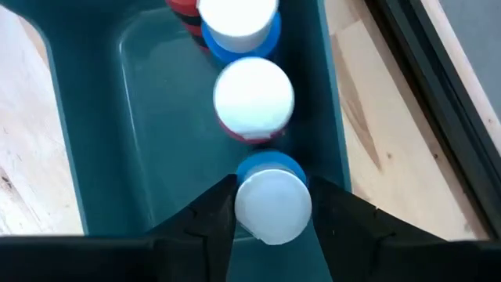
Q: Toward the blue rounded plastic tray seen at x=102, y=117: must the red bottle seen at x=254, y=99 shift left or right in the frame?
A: left
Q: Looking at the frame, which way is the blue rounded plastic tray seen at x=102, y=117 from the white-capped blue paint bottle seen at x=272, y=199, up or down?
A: up
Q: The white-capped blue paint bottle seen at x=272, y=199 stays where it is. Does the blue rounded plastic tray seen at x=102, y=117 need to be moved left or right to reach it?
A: right
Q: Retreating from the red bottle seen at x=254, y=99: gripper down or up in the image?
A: down
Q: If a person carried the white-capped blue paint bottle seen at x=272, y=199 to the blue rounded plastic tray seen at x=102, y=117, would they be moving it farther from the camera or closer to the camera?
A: farther
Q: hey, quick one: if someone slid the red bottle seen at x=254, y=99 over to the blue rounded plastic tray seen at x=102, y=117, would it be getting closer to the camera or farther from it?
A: farther
